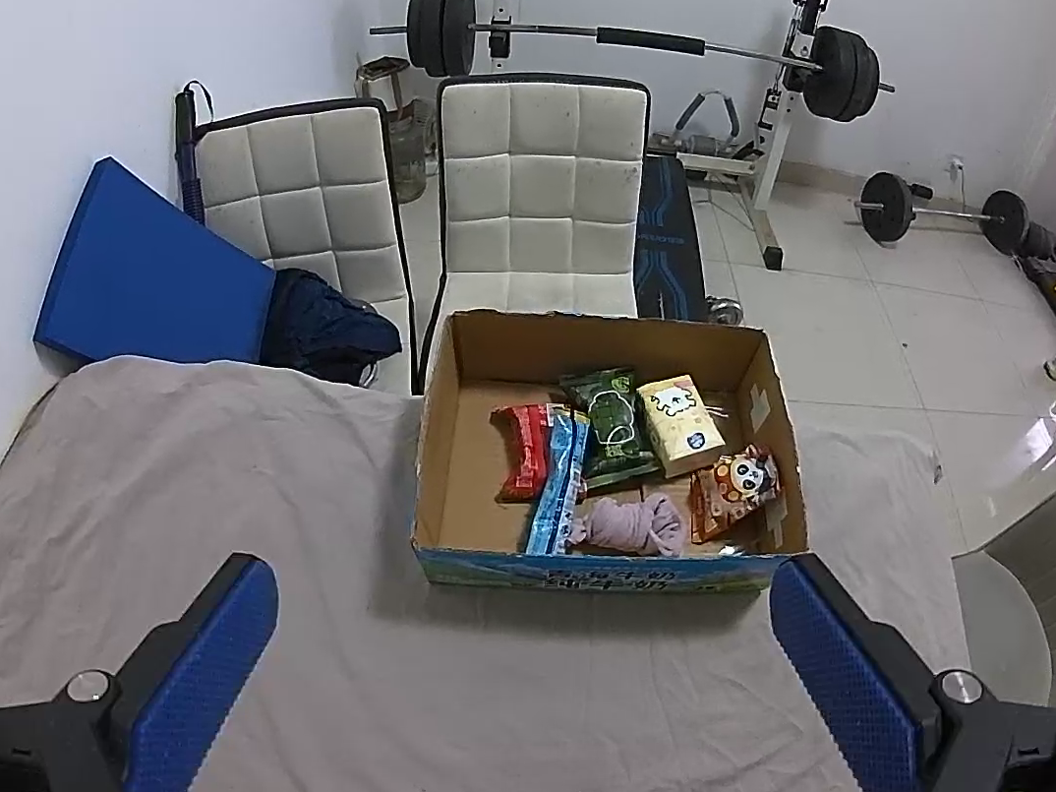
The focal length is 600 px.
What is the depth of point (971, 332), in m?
1.760
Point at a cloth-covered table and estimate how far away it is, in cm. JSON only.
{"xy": [419, 746], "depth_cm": 43.1}
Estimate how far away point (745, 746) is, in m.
0.429
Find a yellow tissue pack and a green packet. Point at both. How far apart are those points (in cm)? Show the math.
Yellow tissue pack: at (681, 426), depth ≈ 58.0 cm
Green packet: at (611, 426), depth ≈ 59.3 cm
Gap in the image plane ≈ 7.0 cm
Depth gap = 59.3 − 58.0 = 1.3 cm
Distance = √(gap in the image plane² + depth gap²) = √(7.0² + 1.3²) = 7.1 cm
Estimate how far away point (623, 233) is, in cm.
118.0
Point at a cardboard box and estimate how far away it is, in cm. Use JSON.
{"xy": [616, 578], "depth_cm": 47.9}
